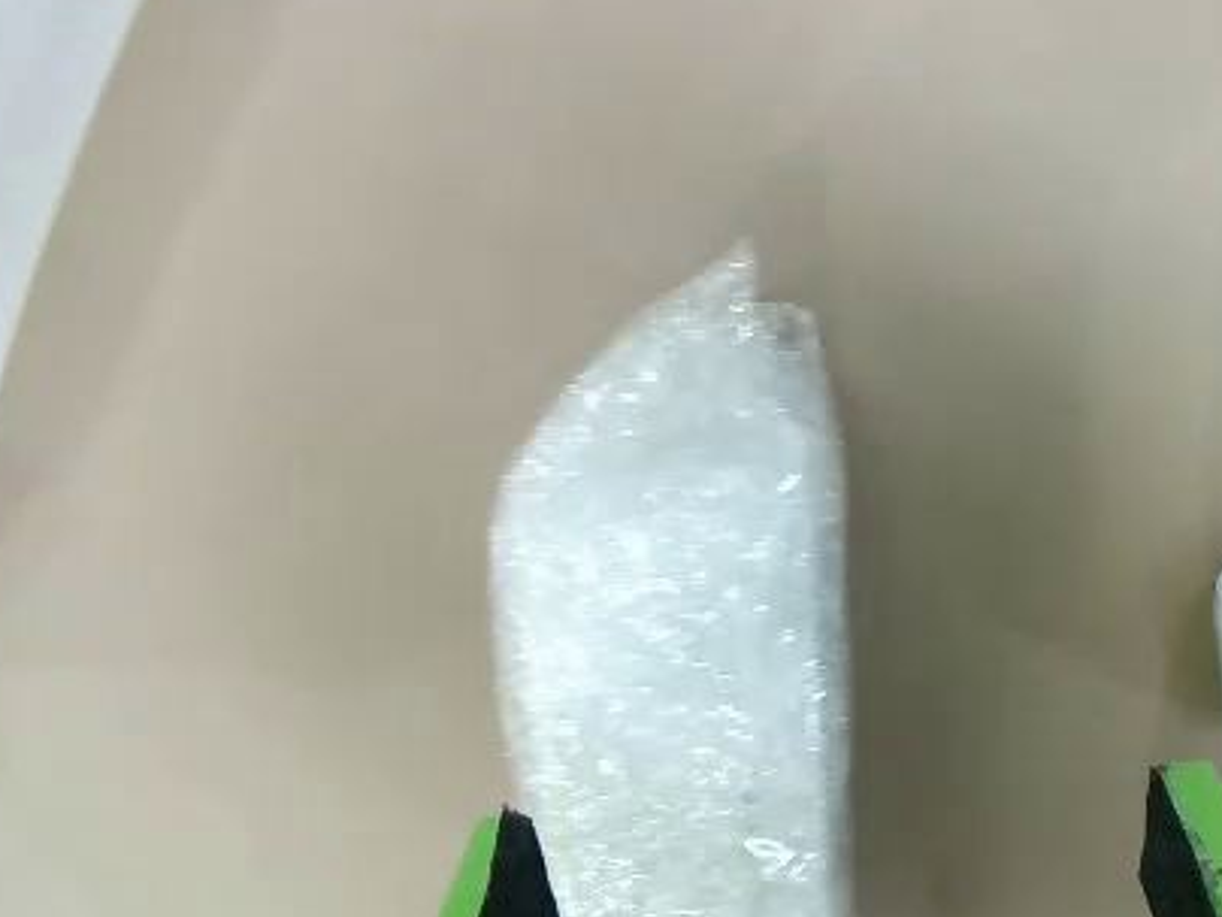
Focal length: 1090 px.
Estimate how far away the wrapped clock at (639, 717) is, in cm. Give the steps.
Real size ≈ 5.8 cm
Edge pixels: (504, 724), (848, 707)
Size in the image = √((848 − 504)² + (724 − 707)²) = 344 px
Depth = focal length × real size ÷ size in the image = 1090 × 5.8 ÷ 344 = 18.4 cm
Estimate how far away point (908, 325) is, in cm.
22.8
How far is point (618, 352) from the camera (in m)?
0.165
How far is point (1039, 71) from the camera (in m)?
0.210
